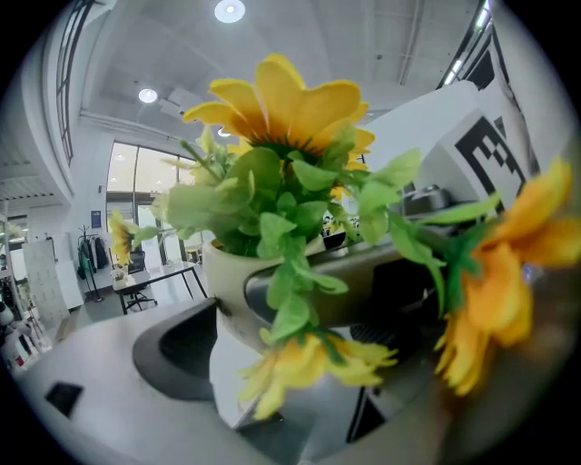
The camera depth at the surface at (187, 161) is 409.2 centimetres.
As far as I can tell, the surface at (353, 281) is 5.2 centimetres from the camera.
In camera coordinates, the surface at (235, 310) has a depth of 8.0 centimetres.
